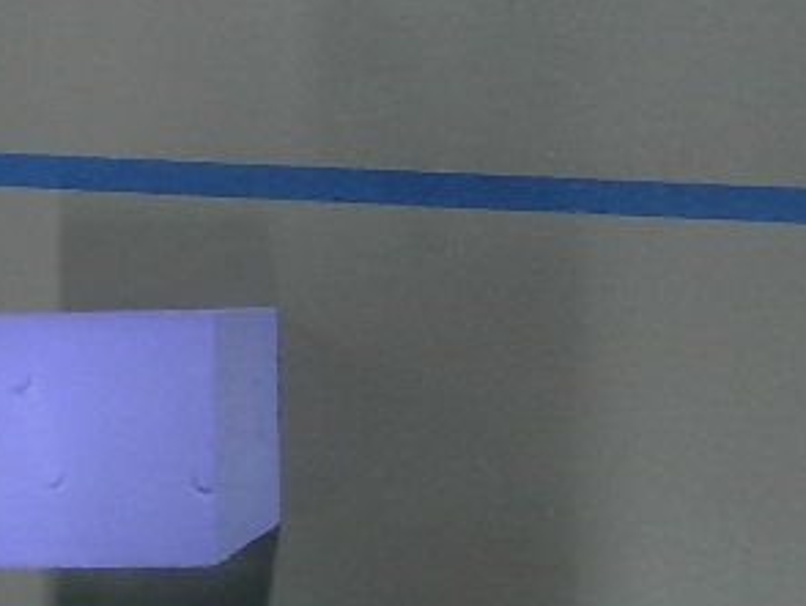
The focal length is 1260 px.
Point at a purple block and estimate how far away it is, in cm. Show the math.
Location: (121, 429)
Edge pixels: (123, 313), (123, 566)
Span in pixels = 566 − 313 = 253 px
Real span ≈ 5.9 cm
Distance = focal length × real span / span in pixels = 1260 × 5.9 / 253 = 29.4 cm
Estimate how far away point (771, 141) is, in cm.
35.9
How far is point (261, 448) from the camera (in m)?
0.340
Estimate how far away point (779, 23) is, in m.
0.362
